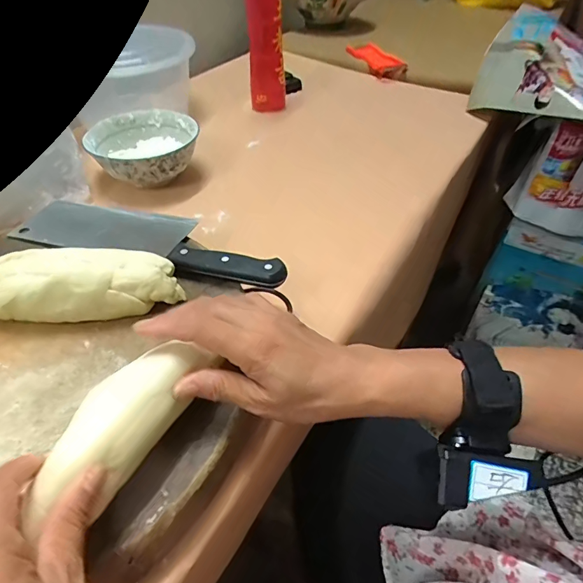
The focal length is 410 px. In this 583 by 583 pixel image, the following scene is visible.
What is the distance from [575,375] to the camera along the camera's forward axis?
0.26 meters

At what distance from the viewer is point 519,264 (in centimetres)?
85.0

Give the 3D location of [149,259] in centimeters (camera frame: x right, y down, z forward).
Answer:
(-11.9, -2.7, 34.4)

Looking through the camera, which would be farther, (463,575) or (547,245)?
(547,245)

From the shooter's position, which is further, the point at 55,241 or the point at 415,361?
the point at 55,241

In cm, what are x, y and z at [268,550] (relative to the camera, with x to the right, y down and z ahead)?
(-4.5, 50.0, 79.6)

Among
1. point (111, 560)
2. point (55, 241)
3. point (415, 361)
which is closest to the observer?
point (111, 560)

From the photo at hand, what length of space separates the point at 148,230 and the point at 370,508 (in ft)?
1.21

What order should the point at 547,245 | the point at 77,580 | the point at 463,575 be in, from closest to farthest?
the point at 77,580 → the point at 463,575 → the point at 547,245

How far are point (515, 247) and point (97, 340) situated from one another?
80.0 centimetres

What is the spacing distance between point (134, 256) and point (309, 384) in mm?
186

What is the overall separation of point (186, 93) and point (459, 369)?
0.68m

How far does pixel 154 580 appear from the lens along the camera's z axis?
253 mm

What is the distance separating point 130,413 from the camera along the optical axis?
235 millimetres

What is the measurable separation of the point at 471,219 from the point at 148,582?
90.2 centimetres

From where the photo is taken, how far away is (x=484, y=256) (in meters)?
1.02

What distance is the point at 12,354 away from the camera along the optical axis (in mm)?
324

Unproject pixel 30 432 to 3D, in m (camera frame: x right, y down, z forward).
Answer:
(-0.176, 0.095, 0.277)

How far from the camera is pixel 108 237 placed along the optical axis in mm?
421

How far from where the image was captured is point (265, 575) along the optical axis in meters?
0.79

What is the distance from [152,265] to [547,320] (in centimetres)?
88.8

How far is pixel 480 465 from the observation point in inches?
10.19

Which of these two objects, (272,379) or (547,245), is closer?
(272,379)
